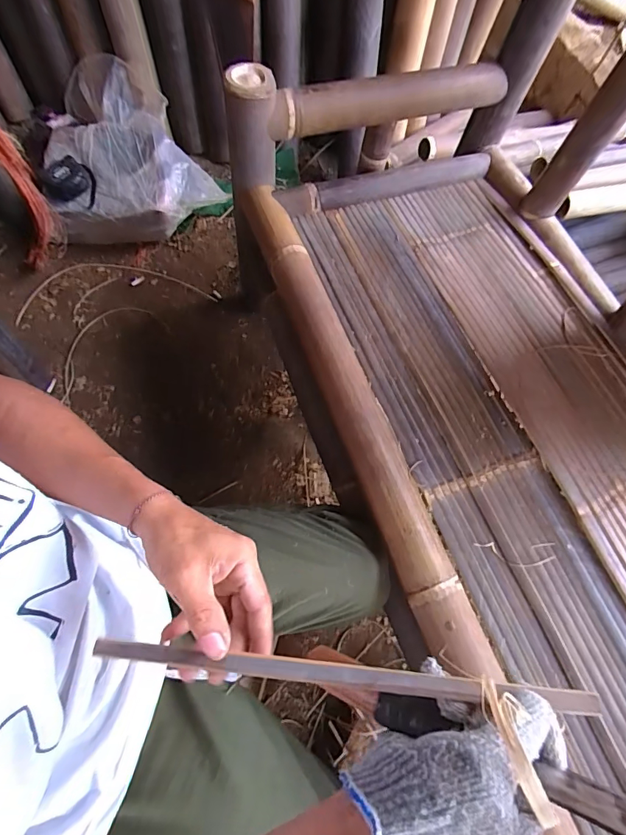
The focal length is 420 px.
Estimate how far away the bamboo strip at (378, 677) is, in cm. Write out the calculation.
Edge pixels: (93, 646), (599, 706)
Real size ≈ 36.1 cm
Size in the image = √((599 - 93)² + (706 - 646)²) = 510 px
Depth = focal length × real size / size in the image = 420 × 36.1 / 510 = 29.7 cm
